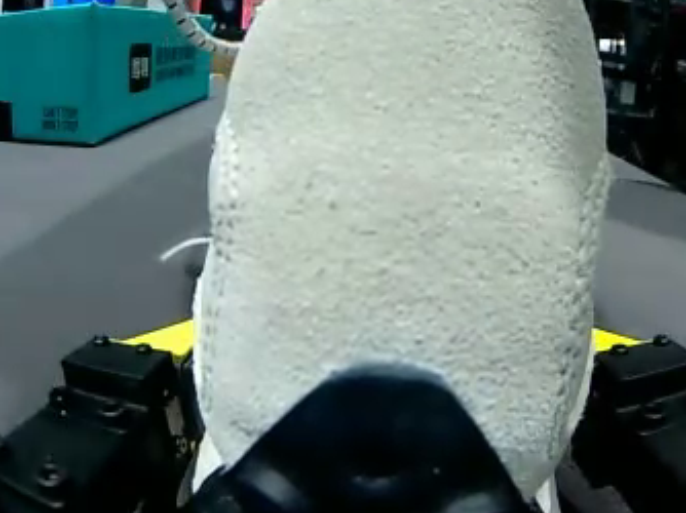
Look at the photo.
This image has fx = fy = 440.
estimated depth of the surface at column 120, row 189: 29.0 cm
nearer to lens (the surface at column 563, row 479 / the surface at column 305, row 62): The surface at column 305, row 62
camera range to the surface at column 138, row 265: 20.3 cm
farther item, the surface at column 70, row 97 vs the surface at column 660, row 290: The surface at column 70, row 97
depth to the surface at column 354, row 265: 5.6 cm
